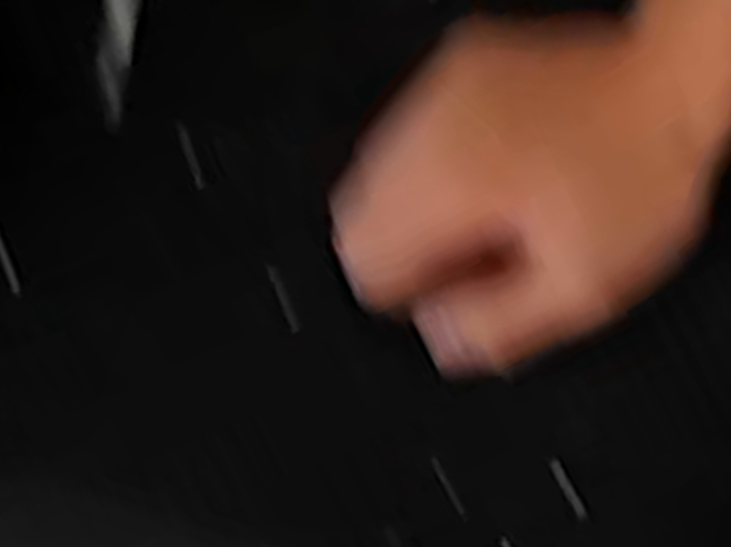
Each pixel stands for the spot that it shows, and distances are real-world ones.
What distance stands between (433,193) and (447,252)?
1.8 centimetres

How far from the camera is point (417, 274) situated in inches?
16.38

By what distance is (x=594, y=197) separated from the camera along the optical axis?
0.395m

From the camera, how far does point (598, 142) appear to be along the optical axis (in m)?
0.395

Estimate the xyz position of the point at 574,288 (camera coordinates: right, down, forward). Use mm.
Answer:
(61, 4, 402)

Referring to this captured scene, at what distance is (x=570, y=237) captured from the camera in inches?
15.68

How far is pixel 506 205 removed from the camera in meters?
0.400

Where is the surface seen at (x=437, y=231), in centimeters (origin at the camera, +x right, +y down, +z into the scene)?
(2.1, -1.2, 40.7)

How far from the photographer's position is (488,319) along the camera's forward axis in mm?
414

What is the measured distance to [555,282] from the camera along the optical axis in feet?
1.318

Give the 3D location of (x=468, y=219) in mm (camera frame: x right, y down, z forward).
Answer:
(30, -16, 404)

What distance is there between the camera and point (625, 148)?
1.290ft

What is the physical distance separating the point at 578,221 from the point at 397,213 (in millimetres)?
54

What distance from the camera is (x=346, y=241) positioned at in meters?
0.428
